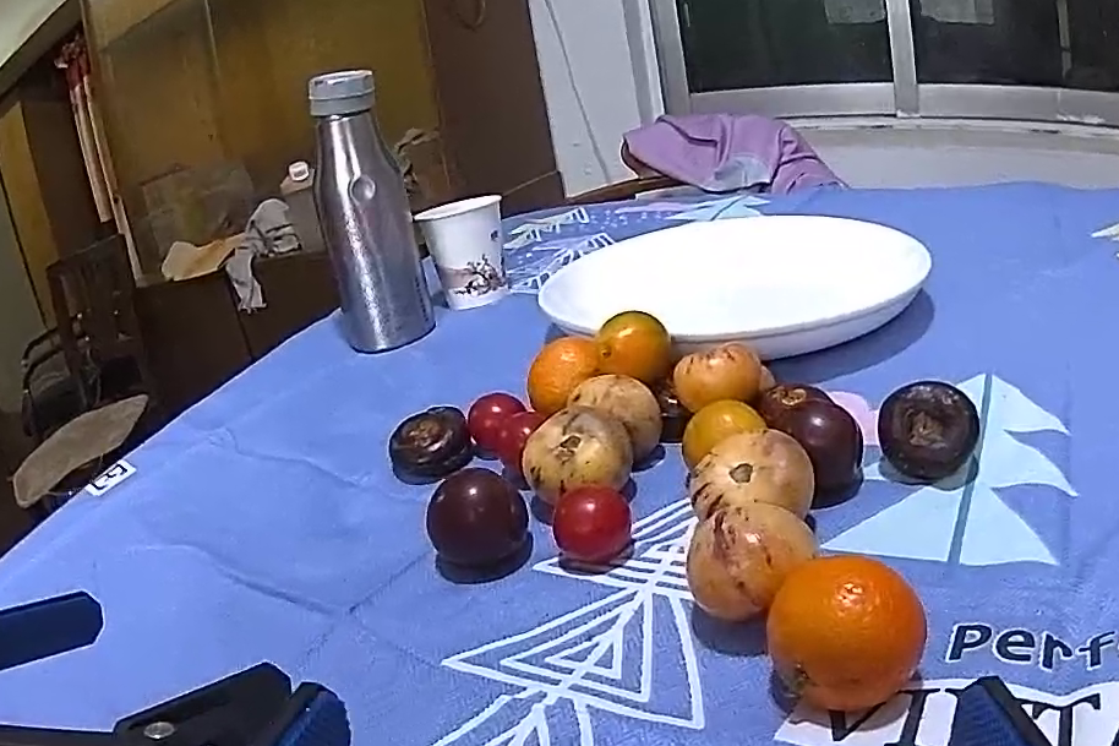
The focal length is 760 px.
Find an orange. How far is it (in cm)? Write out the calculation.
Location: (842, 626)
Opposite edges: (767, 633), (926, 633)
Apparent size = 926 − 767 = 159 px
Physical size ≈ 4.4 cm
Depth = focal length × physical size / apparent size = 760 × 4.4 / 159 = 21.0 cm
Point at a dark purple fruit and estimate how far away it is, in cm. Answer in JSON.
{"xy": [931, 428], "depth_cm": 29.7}
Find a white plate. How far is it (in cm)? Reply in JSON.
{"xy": [781, 283], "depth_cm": 52.0}
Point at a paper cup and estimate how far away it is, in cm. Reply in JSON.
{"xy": [462, 234], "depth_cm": 57.0}
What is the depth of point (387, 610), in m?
0.279
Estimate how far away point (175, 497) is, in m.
0.384
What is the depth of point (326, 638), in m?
0.267
